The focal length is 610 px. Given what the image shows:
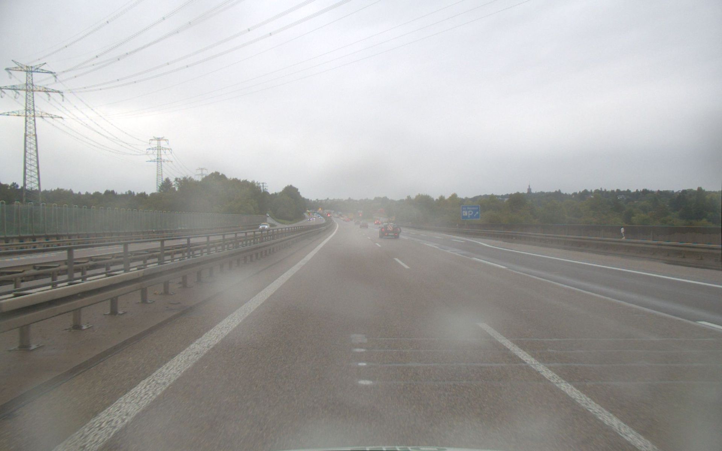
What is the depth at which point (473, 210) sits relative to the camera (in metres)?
78.1

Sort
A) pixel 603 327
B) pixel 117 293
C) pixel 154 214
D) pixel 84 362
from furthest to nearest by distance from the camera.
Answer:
pixel 154 214 > pixel 603 327 > pixel 117 293 > pixel 84 362

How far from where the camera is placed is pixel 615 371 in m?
6.45

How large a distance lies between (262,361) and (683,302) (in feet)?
30.5

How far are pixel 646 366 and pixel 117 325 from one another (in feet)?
22.7

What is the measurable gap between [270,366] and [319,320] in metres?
3.27

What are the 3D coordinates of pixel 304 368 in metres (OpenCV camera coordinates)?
(-0.66, 1.48, 6.45)

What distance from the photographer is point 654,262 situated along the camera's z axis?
24.9 meters

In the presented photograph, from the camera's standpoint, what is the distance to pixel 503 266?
22.7 meters

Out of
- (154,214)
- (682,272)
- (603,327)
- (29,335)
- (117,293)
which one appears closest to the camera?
(29,335)

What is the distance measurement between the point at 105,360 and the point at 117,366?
6.0 inches

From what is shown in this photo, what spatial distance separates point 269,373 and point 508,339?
11.9ft

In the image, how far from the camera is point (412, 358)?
7.05 m

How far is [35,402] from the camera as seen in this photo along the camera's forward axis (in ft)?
17.0

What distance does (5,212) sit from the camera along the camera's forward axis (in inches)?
1755

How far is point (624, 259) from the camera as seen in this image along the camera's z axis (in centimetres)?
2671

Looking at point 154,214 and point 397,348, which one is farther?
point 154,214

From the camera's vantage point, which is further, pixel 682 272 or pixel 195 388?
pixel 682 272

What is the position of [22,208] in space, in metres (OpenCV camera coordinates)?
(-26.48, -1.01, 46.70)

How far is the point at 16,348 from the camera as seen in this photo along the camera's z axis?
6834 millimetres

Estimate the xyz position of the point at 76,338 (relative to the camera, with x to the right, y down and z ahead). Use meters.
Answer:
(-3.60, 1.38, 7.53)

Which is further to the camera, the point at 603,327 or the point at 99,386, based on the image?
the point at 603,327

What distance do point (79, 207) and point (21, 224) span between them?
10.2 meters
